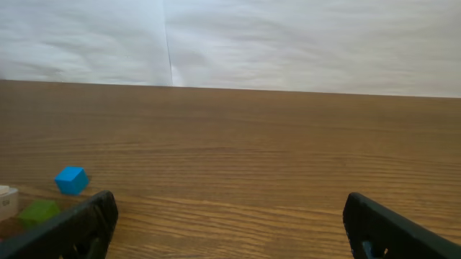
**How should I move — left/right, up/down — so the gripper aims at the green cube @ (39, 211)? (Unit: cm) Return JSON. Positive means right and up.**
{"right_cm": -21.8, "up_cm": -13.2}

**Find the left/right offset of the blue cube @ (70, 180) relative to the tips of the gripper. (Unit: cm) Return JSON. Use signs: + is right.**
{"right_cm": -21.7}

**Would the hand remain short of the blue cube @ (70, 180) following a 9 centimetres forward move along its axis? Return JSON.**
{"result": true}

